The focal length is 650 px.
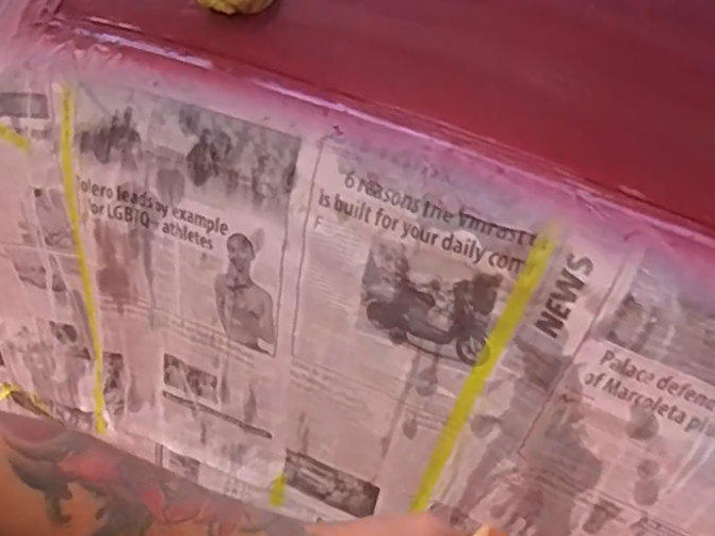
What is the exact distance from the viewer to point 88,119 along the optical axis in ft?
2.474

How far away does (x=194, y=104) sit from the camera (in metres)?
0.721

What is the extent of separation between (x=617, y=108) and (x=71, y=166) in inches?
55.98

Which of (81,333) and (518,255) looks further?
(81,333)

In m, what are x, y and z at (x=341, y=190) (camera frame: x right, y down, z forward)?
(-0.017, -0.079, 0.669)

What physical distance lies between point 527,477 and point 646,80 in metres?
1.362

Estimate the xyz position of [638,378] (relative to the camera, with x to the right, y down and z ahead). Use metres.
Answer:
(0.265, 0.105, 0.612)

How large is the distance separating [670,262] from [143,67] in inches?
23.11

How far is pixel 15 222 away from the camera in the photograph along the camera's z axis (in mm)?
871

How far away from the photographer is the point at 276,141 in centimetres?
68.0

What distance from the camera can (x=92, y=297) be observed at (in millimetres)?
872

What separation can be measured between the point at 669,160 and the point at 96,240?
4.747ft

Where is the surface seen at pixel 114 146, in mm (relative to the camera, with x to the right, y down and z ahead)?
(-282, -140, 760)

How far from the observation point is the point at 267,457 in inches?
35.22

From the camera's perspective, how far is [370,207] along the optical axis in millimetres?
664

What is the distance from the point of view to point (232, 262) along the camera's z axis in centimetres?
75.4

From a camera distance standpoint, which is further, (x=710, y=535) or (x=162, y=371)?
(x=162, y=371)

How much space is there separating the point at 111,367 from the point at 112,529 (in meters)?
0.620

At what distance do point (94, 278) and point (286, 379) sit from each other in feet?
0.954

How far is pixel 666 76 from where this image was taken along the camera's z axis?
5.563ft

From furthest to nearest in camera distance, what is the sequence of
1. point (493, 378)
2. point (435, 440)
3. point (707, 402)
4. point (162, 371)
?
point (162, 371)
point (435, 440)
point (493, 378)
point (707, 402)

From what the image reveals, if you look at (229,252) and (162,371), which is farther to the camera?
(162,371)

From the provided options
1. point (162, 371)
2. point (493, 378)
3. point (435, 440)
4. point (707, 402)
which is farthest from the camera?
point (162, 371)
